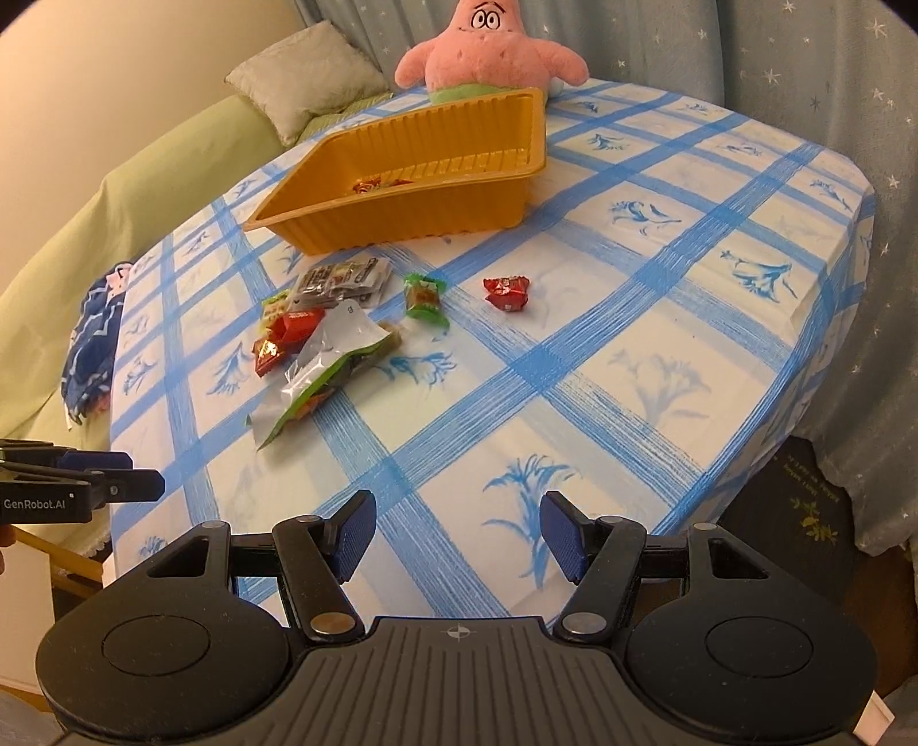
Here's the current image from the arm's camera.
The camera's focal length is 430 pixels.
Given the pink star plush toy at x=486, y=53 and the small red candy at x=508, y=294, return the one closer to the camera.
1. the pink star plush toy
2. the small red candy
2.

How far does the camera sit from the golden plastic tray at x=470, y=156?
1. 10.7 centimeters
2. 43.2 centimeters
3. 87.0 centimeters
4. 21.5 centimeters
2.

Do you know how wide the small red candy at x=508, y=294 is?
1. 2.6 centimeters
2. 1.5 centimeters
1.

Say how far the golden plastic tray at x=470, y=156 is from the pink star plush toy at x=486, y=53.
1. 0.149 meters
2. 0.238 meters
1.

